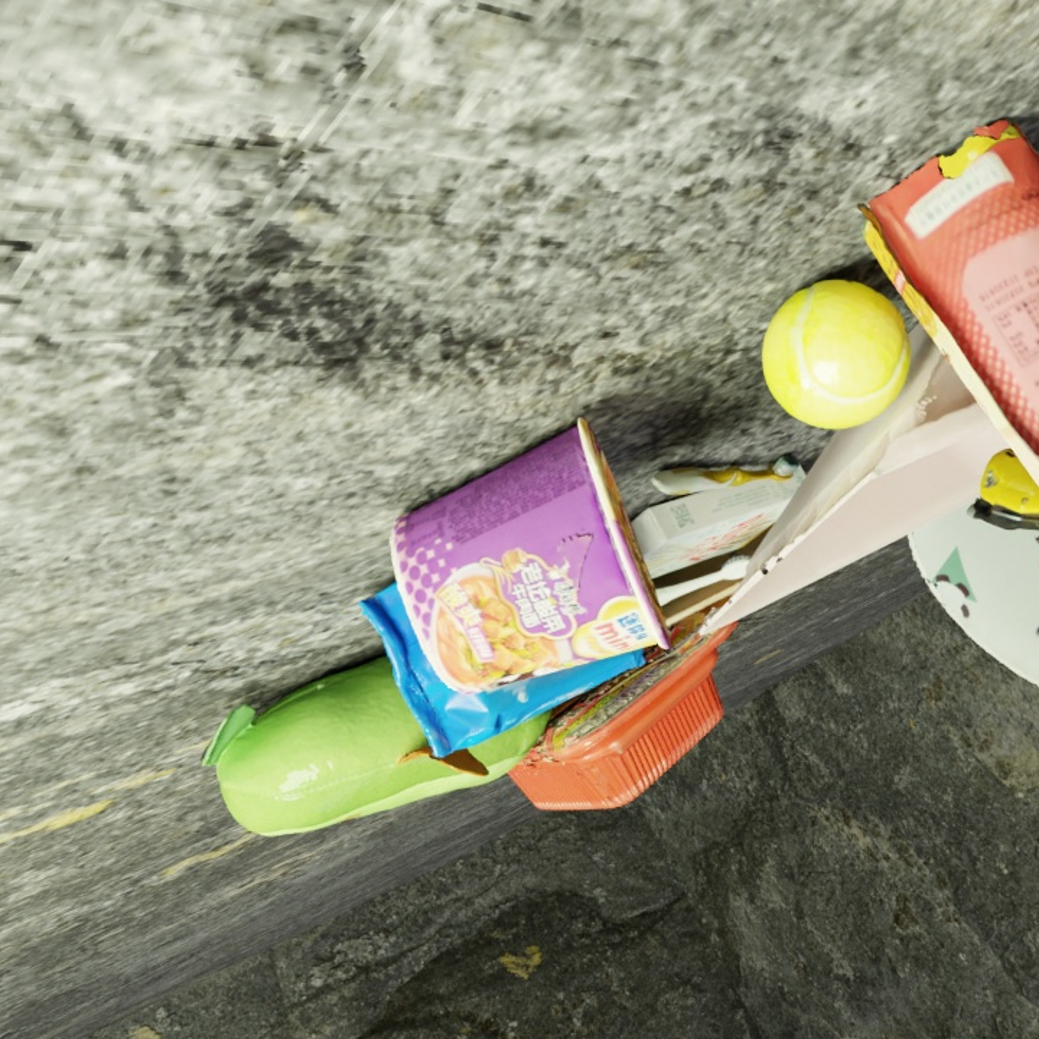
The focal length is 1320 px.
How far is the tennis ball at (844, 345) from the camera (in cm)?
58.4
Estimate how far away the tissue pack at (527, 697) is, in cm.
70.8
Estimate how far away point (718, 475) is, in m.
0.808
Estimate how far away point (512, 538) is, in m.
0.537
